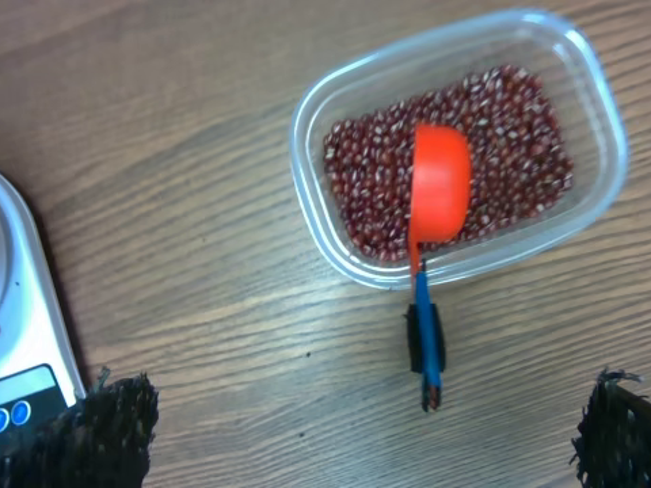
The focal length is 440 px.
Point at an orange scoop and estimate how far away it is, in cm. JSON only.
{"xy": [442, 163], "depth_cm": 21.3}
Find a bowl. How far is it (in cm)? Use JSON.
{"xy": [528, 38], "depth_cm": 22.6}
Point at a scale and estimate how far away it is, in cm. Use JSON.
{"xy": [12, 374], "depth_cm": 26.7}
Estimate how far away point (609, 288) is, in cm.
27.9
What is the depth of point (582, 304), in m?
0.279
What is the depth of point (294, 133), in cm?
21.6
